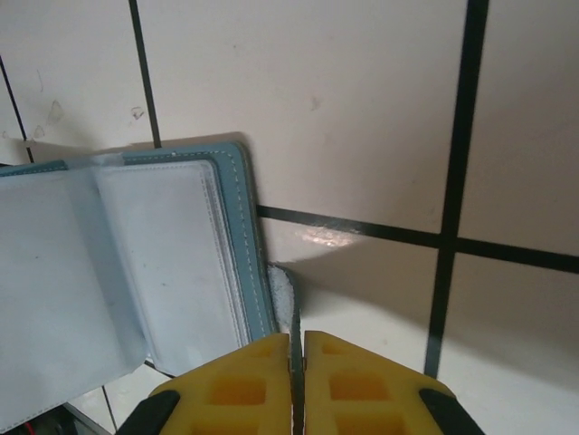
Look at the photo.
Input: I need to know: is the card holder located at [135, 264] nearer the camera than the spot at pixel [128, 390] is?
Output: Yep
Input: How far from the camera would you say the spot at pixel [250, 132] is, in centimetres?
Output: ~10.6 centimetres
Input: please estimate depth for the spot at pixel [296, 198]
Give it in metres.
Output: ~0.105 metres
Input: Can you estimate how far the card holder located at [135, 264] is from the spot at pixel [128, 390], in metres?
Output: ~0.118 metres
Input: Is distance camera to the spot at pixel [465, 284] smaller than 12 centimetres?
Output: Yep
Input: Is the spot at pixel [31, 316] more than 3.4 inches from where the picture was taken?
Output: Yep
